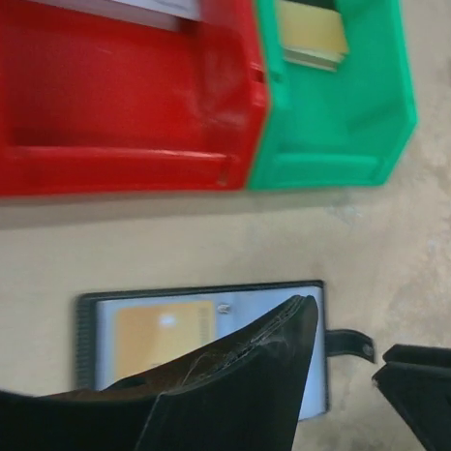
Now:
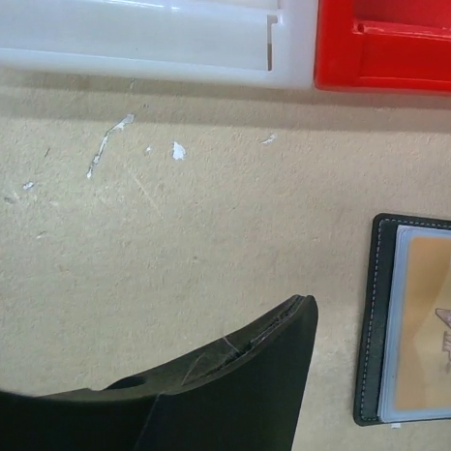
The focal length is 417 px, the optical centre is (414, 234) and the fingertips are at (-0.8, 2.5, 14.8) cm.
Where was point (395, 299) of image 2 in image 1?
[105, 366]
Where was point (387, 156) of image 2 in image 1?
[84, 244]
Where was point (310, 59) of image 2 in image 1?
out of view
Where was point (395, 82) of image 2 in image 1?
[71, 189]
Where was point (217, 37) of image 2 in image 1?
out of view
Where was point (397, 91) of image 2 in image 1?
[76, 194]
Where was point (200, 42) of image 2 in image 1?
out of view
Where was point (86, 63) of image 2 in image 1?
out of view
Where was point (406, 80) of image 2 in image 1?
[83, 186]
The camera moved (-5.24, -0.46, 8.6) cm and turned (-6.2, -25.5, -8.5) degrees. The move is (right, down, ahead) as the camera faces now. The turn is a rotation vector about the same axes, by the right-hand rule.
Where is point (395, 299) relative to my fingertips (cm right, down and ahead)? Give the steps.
In image 1: (105, 366)
Lens distortion: small
Corrected for the turn = (105, 366) rotated by (6.2, 25.5, 8.5) degrees = (326, 273)
Parallax in x = 326 - 395 = -69 px
Pixels from centre = 326 - 414 = -88 px
Depth = (focal length · move right - pixels from centre · move ahead) / parallax = (417 · (-5.24) - (-88) · 8.6) / (-69) = (-2185.08 - (-756.8)) / (-69) = -1428.28 / (-69) = 20.7 cm
Right of the camera = (x - centre x) · depth / focal length = (395 - 414) · 20.7 / 417 = -0.9 cm
Down from the camera = (y - centre y) · depth / focal length = (299 - 234) · 20.7 / 417 = 3.2 cm
Offset = (right, down, depth) - fingertips = (-0.9, 3.2, 20.7) - (-0.8, 2.5, 14.8) = (-0.1, 0.7, 5.9) cm
Is that point where the fingertips would close? no
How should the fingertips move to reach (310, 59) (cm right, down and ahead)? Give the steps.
In image 1: out of view, so can't triangulate
Estimated depth ≈ 15.0 cm
Right of the camera = (x - centre x) · depth / focal length = (310 - 414) · 15.0 / 417 = -3.7 cm
Down from the camera = (y - centre y) · depth / focal length = (59 - 234) · 15.0 / 417 = -6.3 cm
Offset = (right, down, depth) - fingertips = (-3.7, -6.3, 15.0) - (-0.8, 2.5, 14.8) = (-2.9, -8.8, 0.2) cm
Is that point where the fingertips would close? no
